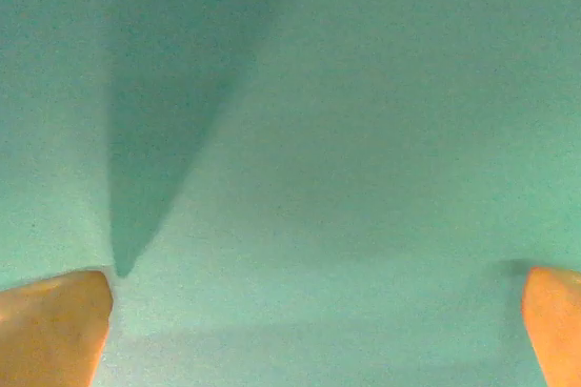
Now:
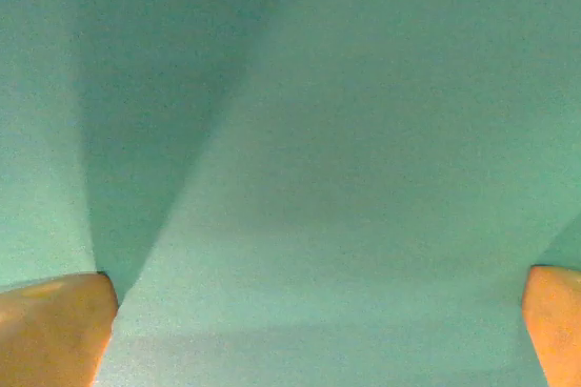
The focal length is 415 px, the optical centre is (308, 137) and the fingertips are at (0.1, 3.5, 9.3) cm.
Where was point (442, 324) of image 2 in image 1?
[438, 321]
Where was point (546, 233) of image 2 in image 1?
[539, 233]
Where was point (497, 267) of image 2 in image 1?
[491, 266]
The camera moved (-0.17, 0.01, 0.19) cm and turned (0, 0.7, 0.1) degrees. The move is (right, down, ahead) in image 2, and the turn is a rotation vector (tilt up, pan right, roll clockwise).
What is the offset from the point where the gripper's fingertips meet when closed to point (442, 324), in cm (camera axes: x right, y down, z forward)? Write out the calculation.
Same point in image 1: (438, 321)
Lens distortion: small
Corrected for the turn = (438, 321) rotated by (0, -0.7, -0.1) degrees = (433, 320)
Shift in x = 433 - 442 = -9 px, too small to triangulate
Estimated depth ≈ 9.8 cm
Right of the camera = (x - centre x) * depth / focal length = (442 - 308) * 9.8 / 415 = 3.2 cm
Down from the camera = (y - centre y) * depth / focal length = (324 - 137) * 9.8 / 415 = 4.4 cm
From the fingertips = (right, down, depth) - fingertips = (3.2, 4.4, 9.8) - (0.1, 3.5, 9.3) = (3.1, 0.9, 0.5) cm
If I closed now, would that point be between the fingertips? maybe
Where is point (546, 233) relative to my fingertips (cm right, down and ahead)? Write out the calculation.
Same point in image 1: (539, 233)
Lens distortion: small
Corrected for the turn = (539, 233) rotated by (0, -0.7, -0.1) degrees = (533, 232)
Shift in x = 533 - 546 = -13 px
Pixels from centre = 533 - 308 = 225 px
Depth = (focal length * move right - pixels from centre * move ahead) / shift = (415 * (-0.17) - 225 * 0.19) / (-13) = (-70.55 - 42.75) / (-13) = -113.3 / (-13) = 8.7 cm
Right of the camera = (x - centre x) * depth / focal length = (546 - 308) * 8.7 / 415 = 5.0 cm
Down from the camera = (y - centre y) * depth / focal length = (233 - 137) * 8.7 / 415 = 2.0 cm
From the fingertips = (right, down, depth) - fingertips = (5.0, 2.0, 8.7) - (0.1, 3.5, 9.3) = (4.9, -1.5, -0.6) cm
If I closed now, would that point be between the fingertips? maybe
